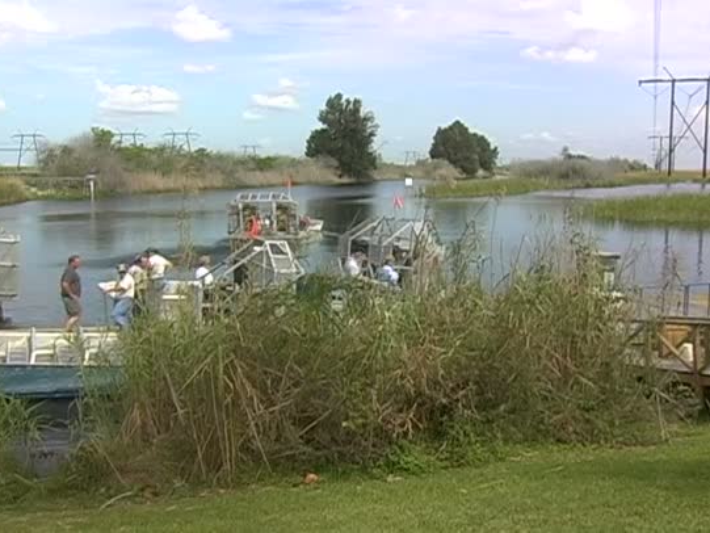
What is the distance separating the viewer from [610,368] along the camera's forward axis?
10.4 meters

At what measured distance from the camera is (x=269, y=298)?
9.34 m

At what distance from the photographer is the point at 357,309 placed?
9.59m

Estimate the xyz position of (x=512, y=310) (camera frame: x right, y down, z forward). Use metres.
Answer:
(1.39, 0.39, 10.02)

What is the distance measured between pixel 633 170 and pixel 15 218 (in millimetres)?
42690

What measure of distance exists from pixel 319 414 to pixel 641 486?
2.84 meters

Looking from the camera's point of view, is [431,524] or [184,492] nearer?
[431,524]

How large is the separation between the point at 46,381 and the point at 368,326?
4632 mm

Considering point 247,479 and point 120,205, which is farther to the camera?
point 120,205

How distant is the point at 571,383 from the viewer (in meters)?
10.2

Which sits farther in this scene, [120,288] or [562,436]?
[120,288]

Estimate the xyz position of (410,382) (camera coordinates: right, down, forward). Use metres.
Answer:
(0.45, 0.95, 9.31)

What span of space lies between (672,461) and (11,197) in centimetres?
4558

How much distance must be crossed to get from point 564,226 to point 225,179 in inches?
2409

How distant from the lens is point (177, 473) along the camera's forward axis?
877 cm

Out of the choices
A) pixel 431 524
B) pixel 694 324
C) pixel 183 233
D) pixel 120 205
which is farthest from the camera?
pixel 120 205

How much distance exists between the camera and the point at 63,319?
2453 cm

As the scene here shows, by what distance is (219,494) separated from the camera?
8.38 metres

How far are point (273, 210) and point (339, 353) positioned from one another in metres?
28.9

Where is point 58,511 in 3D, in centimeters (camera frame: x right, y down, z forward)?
(-211, 174, 804)

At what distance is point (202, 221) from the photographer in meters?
47.8

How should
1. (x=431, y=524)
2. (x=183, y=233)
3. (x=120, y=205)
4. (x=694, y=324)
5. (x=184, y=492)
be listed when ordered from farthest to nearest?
1. (x=120, y=205)
2. (x=694, y=324)
3. (x=183, y=233)
4. (x=184, y=492)
5. (x=431, y=524)

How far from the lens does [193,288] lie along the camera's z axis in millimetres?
10186
